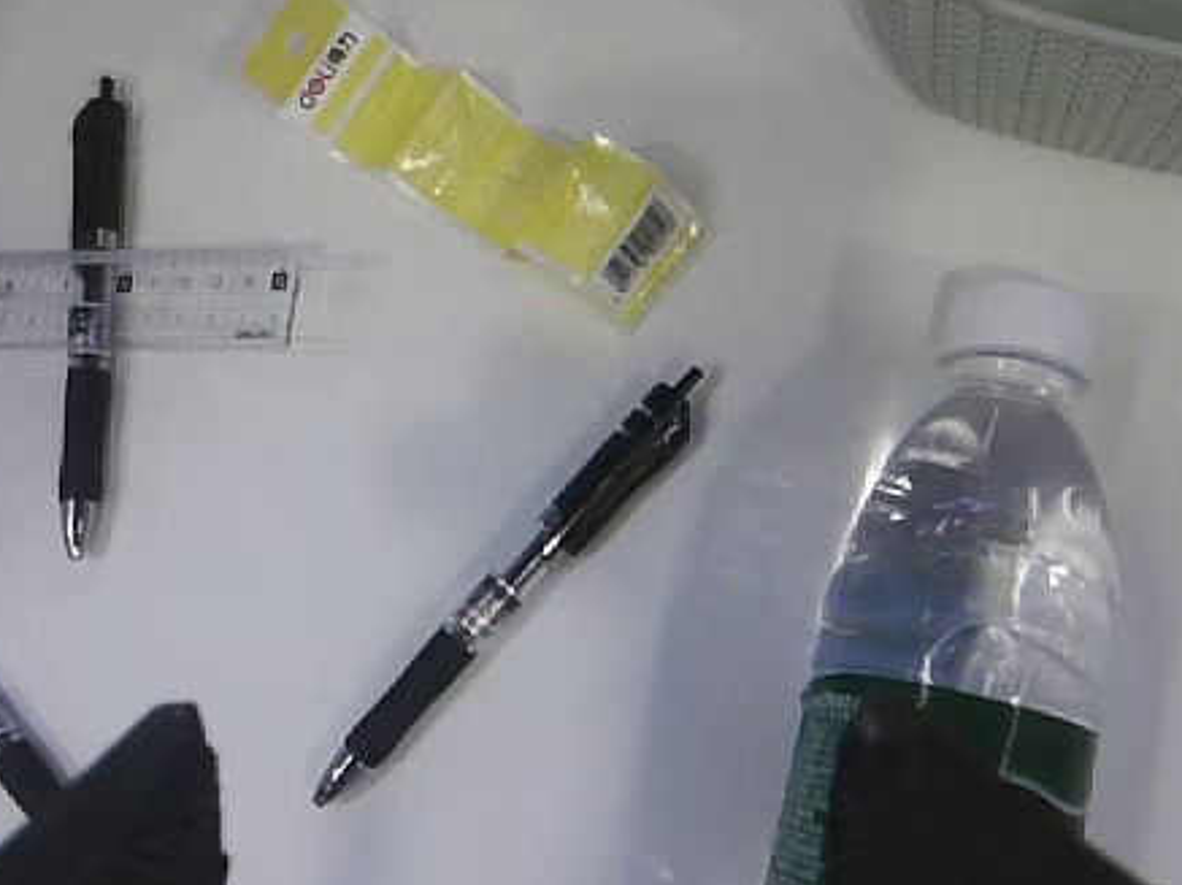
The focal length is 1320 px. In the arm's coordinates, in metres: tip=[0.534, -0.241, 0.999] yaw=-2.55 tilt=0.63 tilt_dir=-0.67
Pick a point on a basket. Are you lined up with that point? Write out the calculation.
Basket: at (1091, 63)
Spot straight below the gripper: (689, 703)
Error right in the image ≈ 0.093 m
Error up in the image ≈ 0.133 m
Image right, in the arm's axes = (cos(yaw), sin(yaw)) = (cos(-2.55), sin(-2.55)) = (-0.830, -0.558)
Image up, in the arm's axes = (-sin(yaw), cos(yaw)) = (0.558, -0.830)
Move = error right * image right + error up * image up = 0.093 * (-0.830, -0.558) + 0.133 * (0.558, -0.830) = (-0.003, -0.162) m
New position = tip + move = (0.534, -0.241) + (-0.003, -0.162) = (0.531, -0.403) m
Length of the move = sqrt((-0.003)^2 + (-0.162)^2) = 0.162 m
Lined up (within 0.02 m)? 0.162 >= 0.02, so no
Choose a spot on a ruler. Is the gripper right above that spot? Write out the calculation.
Ruler: at (66, 301)
Spot straight below the gripper: (689, 703)
Error right in the image ≈ -0.176 m
Error up in the image ≈ 0.116 m
Image right, in the arm's axes = (cos(yaw), sin(yaw)) = (cos(-2.55), sin(-2.55)) = (-0.830, -0.558)
Image up, in the arm's axes = (-sin(yaw), cos(yaw)) = (0.558, -0.830)
Move = error right * image right + error up * image up = -0.176 * (-0.830, -0.558) + 0.116 * (0.558, -0.830) = (0.211, 0.002) m
New position = tip + move = (0.534, -0.241) + (0.211, 0.002) = (0.745, -0.239) m
Length of the move = sqrt(0.211^2 + 0.002^2) = 0.211 m
Lined up (within 0.02 m)? 0.211 >= 0.02, so no
